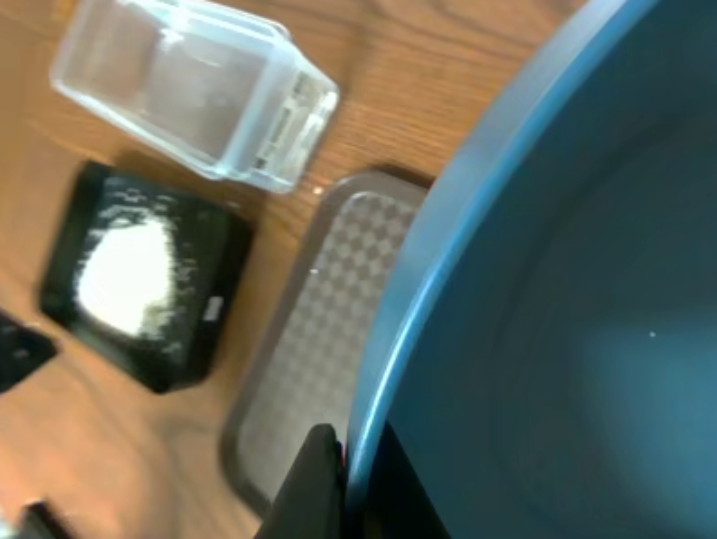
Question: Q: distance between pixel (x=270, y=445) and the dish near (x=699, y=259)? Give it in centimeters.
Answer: Best guess: 43.5 centimeters.

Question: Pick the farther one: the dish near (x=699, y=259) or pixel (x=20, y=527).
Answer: Pixel (x=20, y=527) is the more distant one.

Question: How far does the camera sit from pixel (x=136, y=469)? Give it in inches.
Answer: 23.1 inches, roughly.

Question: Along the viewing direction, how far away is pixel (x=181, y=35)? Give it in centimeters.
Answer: It's about 65.3 centimeters away.

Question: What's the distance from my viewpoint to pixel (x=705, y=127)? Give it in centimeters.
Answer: I'd estimate 11.3 centimeters.

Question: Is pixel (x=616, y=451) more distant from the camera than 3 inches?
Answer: Yes.

